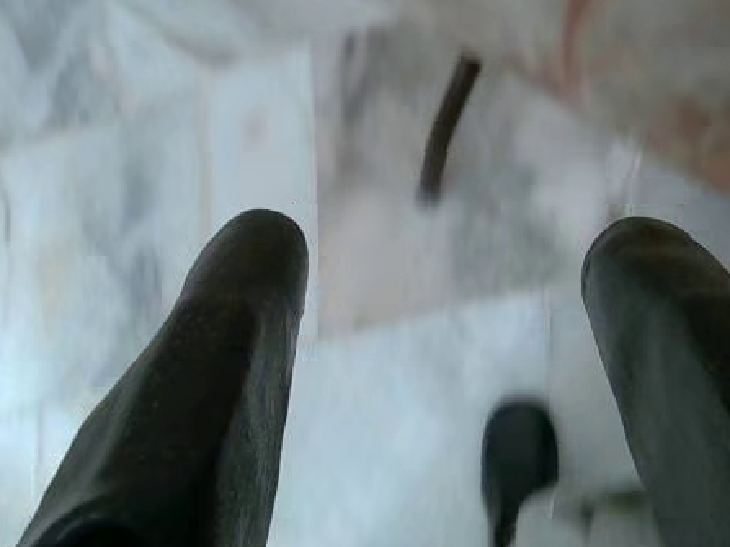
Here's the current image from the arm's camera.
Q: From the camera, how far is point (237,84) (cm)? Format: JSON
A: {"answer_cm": 69.9}
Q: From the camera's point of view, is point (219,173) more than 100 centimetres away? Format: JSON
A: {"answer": false}
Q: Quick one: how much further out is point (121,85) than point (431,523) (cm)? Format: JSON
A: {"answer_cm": 10.0}
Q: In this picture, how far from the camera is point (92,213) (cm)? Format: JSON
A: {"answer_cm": 70.5}
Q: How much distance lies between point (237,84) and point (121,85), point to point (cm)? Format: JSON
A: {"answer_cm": 13.0}
